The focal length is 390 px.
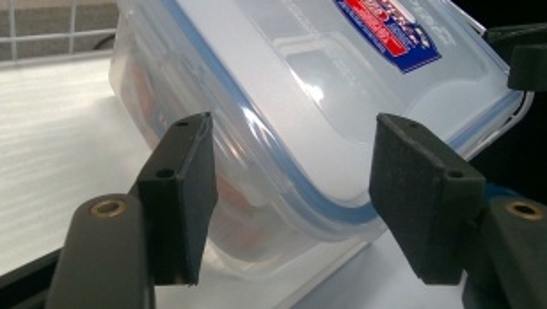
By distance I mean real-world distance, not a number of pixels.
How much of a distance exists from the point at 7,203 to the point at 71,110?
4.76 inches

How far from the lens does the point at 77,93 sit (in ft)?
1.374

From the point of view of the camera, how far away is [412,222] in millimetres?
91

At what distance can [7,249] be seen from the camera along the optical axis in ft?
0.972

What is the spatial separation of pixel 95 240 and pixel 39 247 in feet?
0.950

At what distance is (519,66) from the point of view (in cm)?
20.0

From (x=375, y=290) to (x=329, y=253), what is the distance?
67 mm

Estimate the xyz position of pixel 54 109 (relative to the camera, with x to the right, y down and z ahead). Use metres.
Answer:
(-0.227, -0.047, 0.394)

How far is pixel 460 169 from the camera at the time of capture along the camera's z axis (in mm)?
82

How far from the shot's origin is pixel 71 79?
0.429 m

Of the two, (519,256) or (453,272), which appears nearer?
(519,256)

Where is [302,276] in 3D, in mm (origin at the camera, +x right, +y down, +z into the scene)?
(29, 122, 388)

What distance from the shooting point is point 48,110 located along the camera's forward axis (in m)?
0.390

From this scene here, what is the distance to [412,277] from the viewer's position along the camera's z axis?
0.457m

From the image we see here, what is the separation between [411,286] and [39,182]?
0.404 meters

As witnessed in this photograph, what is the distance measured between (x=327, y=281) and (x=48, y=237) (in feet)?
0.879

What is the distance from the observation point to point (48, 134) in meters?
0.374

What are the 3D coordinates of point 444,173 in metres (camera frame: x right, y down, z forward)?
(0.036, 0.004, 0.081)
